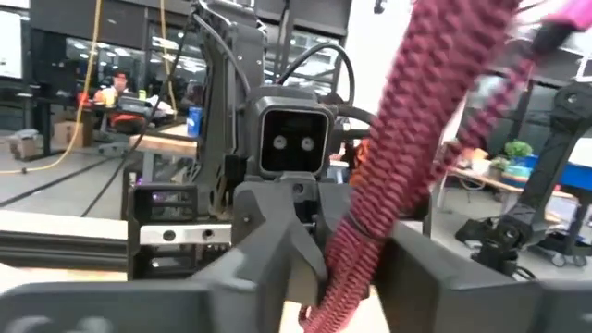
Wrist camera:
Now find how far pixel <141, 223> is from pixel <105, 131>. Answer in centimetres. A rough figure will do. about 478 cm
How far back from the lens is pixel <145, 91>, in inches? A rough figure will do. about 161 in
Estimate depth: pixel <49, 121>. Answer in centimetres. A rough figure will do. about 375 cm
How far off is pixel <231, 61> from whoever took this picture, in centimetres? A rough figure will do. about 33 cm
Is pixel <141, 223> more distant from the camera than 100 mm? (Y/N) Y
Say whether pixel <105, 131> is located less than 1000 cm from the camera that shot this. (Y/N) Y
